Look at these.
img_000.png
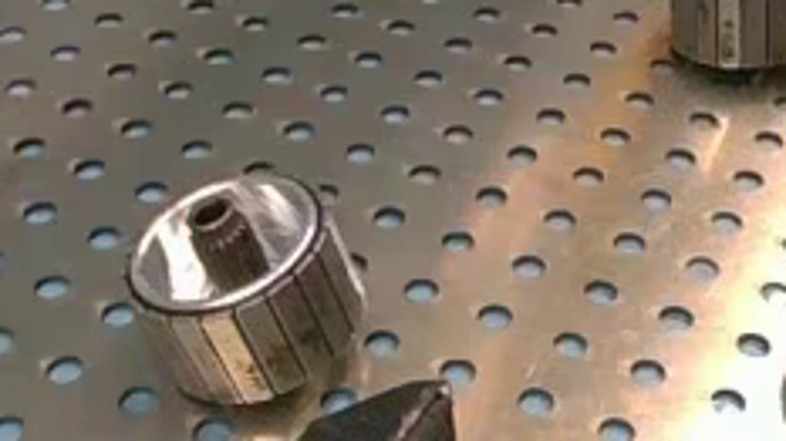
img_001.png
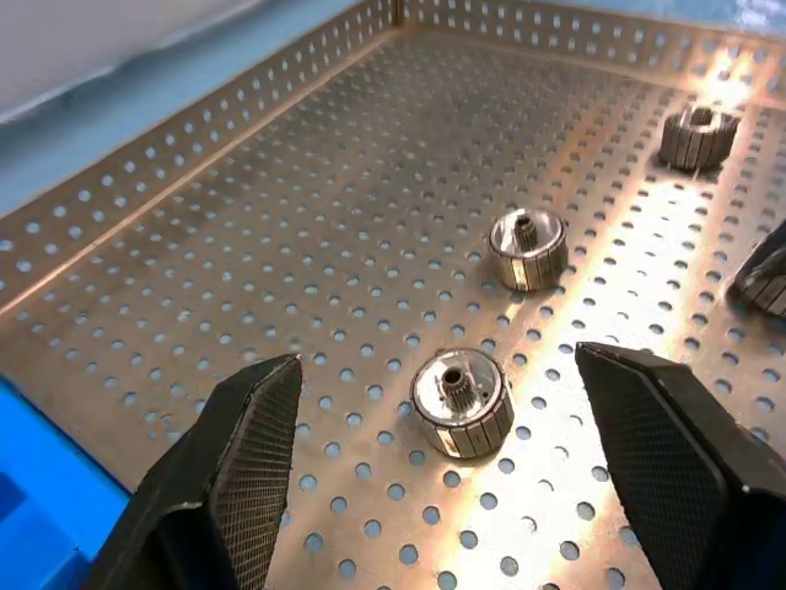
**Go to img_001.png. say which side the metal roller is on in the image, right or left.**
Right

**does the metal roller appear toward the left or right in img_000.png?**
Left

